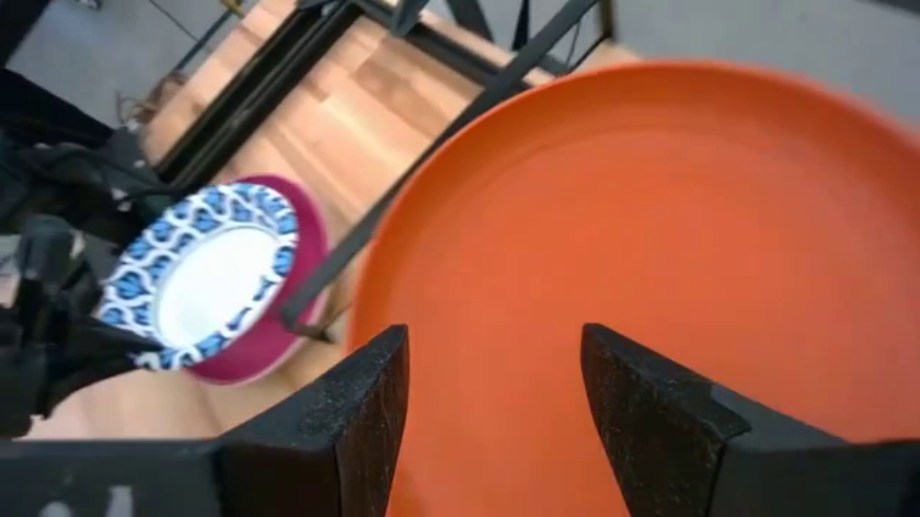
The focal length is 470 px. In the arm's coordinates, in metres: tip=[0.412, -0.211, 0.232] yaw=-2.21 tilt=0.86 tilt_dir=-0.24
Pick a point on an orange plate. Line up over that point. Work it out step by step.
Orange plate: pixel (676, 200)
Spot straight below the gripper: (568, 388)
Offset right in the picture ≈ 0.047 m
Offset up in the picture ≈ 0.065 m
Picture right, in the arm's axes = (cos(yaw), sin(yaw)) = (cos(-2.21), sin(-2.21)) = (-0.597, -0.803)
Picture up, in the arm's axes = (-sin(yaw), cos(yaw)) = (0.803, -0.597)
Move = offset right * picture right + offset up * picture up = 0.047 * (-0.597, -0.803) + 0.065 * (0.803, -0.597) = (0.024, -0.077) m
Goal = tip + move = (0.412, -0.211) + (0.024, -0.077) = (0.436, -0.288) m
Length of the move = sqrt(0.024^2 + (-0.077)^2) = 0.081 m
Lined up to begin with (within 0.02 m)? 0.081 >= 0.02, so no
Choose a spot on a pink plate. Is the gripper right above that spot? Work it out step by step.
Pink plate: pixel (266, 343)
Spot straight below the gripper: (568, 388)
Offset right in the picture ≈ -0.251 m
Offset up in the picture ≈ 0.060 m
Picture right, in the arm's axes = (cos(yaw), sin(yaw)) = (cos(-2.21), sin(-2.21)) = (-0.597, -0.803)
Picture up, in the arm's axes = (-sin(yaw), cos(yaw)) = (0.803, -0.597)
Move = offset right * picture right + offset up * picture up = -0.251 * (-0.597, -0.803) + 0.060 * (0.803, -0.597) = (0.198, 0.166) m
Goal = tip + move = (0.412, -0.211) + (0.198, 0.166) = (0.610, -0.045) m
Length of the move = sqrt(0.198^2 + 0.166^2) = 0.258 m
Lined up (within 0.02 m)? 0.258 >= 0.02, so no
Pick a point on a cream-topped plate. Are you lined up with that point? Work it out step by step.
Cream-topped plate: pixel (193, 285)
Spot straight below the gripper: (568, 388)
Offset right in the picture ≈ -0.353 m
Offset up in the picture ≈ 0.124 m
Picture right, in the arm's axes = (cos(yaw), sin(yaw)) = (cos(-2.21), sin(-2.21)) = (-0.597, -0.803)
Picture up, in the arm's axes = (-sin(yaw), cos(yaw)) = (0.803, -0.597)
Move = offset right * picture right + offset up * picture up = -0.353 * (-0.597, -0.803) + 0.124 * (0.803, -0.597) = (0.310, 0.209) m
Goal = tip + move = (0.412, -0.211) + (0.310, 0.209) = (0.722, -0.002) m
Length of the move = sqrt(0.310^2 + 0.209^2) = 0.374 m
Lined up (within 0.02 m)? 0.374 >= 0.02, so no
